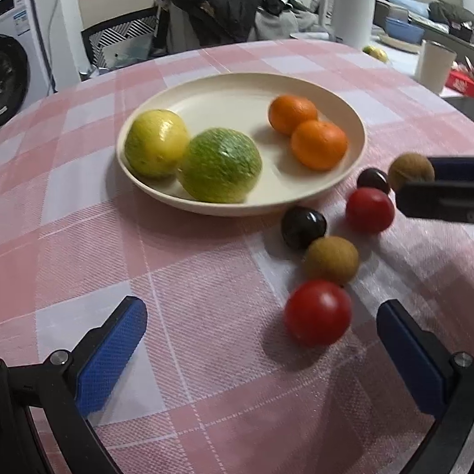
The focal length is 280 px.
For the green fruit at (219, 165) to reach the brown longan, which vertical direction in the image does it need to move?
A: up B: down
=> B: down
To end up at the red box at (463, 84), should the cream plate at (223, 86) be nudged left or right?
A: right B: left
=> A: right
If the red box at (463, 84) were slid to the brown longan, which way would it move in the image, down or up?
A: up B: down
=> B: down
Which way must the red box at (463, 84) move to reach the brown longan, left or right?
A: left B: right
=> A: left
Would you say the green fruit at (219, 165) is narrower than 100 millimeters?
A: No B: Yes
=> B: Yes
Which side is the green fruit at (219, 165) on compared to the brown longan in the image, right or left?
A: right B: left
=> B: left
